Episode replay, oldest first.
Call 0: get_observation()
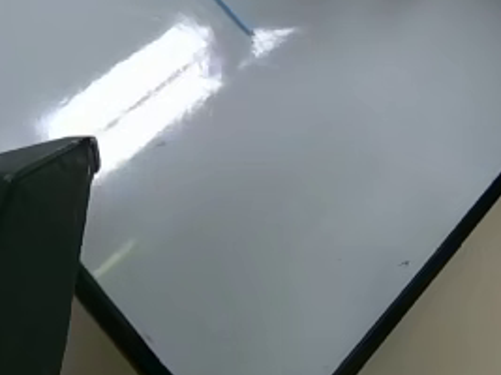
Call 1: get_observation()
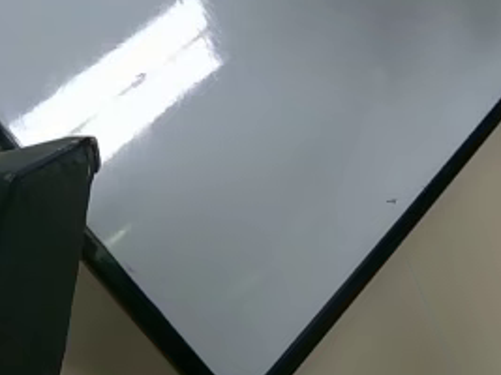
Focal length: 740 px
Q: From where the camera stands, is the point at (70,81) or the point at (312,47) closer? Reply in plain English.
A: The point at (70,81), it seems.
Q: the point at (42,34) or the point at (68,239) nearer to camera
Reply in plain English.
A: The point at (68,239), by the look of it.
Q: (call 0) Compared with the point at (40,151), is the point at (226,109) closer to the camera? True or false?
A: False.
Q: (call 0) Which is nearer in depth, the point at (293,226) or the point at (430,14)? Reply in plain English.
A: The point at (293,226) is the nearer one.
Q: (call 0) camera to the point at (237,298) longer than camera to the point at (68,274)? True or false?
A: True.
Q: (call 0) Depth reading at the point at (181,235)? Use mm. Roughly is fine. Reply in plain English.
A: Looks like 176 millimetres.
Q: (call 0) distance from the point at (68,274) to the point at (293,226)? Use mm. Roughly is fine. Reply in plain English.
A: About 100 millimetres.
